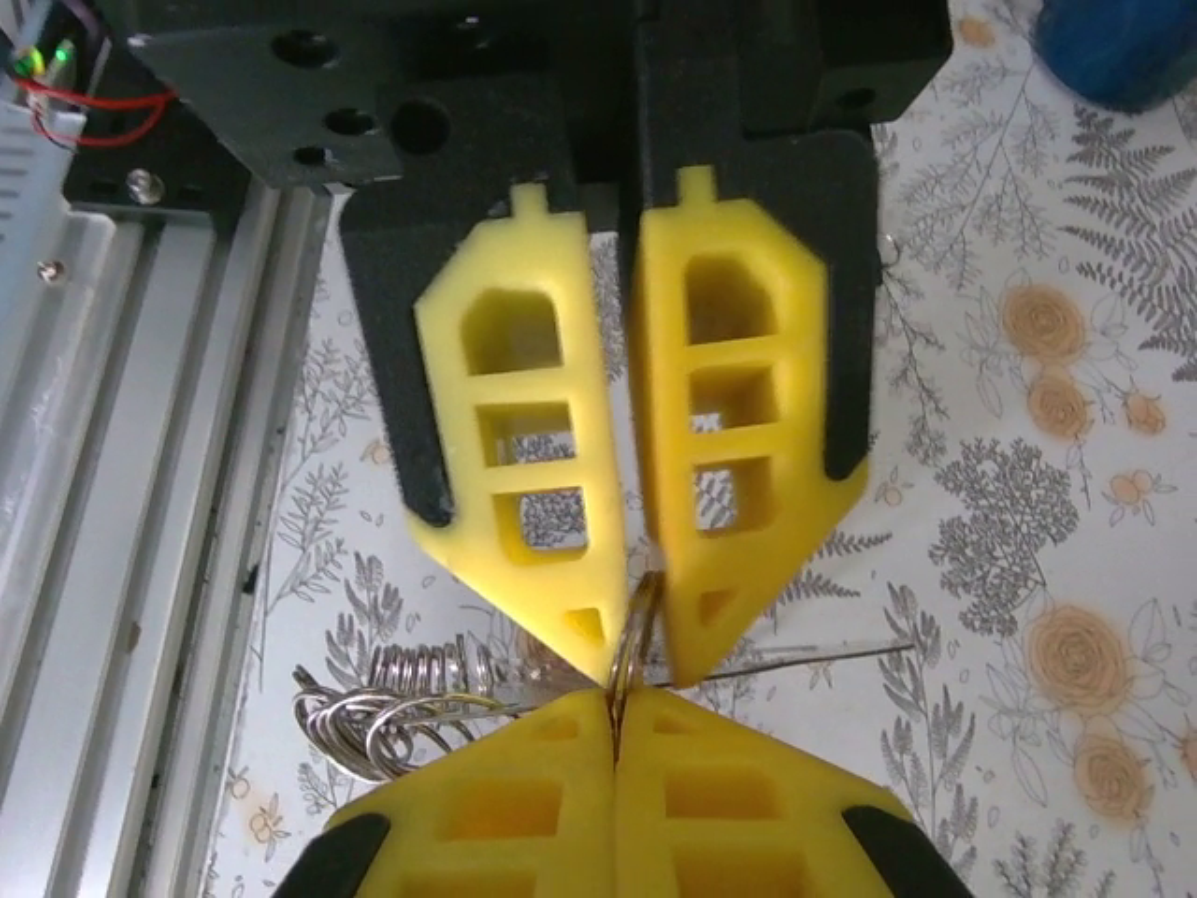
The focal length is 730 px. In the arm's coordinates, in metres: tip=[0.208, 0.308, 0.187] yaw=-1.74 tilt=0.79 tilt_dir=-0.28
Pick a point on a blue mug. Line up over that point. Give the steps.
Blue mug: at (1124, 55)
Where the gripper would land: (554, 720)
Offset right in the image ≈ 0.268 m
Offset up in the image ≈ 0.291 m
Image right, in the arm's axes = (cos(yaw), sin(yaw)) = (cos(-1.74), sin(-1.74)) = (-0.168, -0.986)
Image up, in the arm's axes = (-sin(yaw), cos(yaw)) = (0.986, -0.168)
Move = offset right × image right + offset up × image up = 0.268 × (-0.168, -0.986) + 0.291 × (0.986, -0.168) = (0.242, -0.313) m
Goal = tip + move = (0.208, 0.308) + (0.242, -0.313) = (0.450, -0.005) m
Length of the move = √(0.242² + (-0.313)²) = 0.396 m
Lined up before the move (within 0.02 m)? 0.396 ≥ 0.02, so no
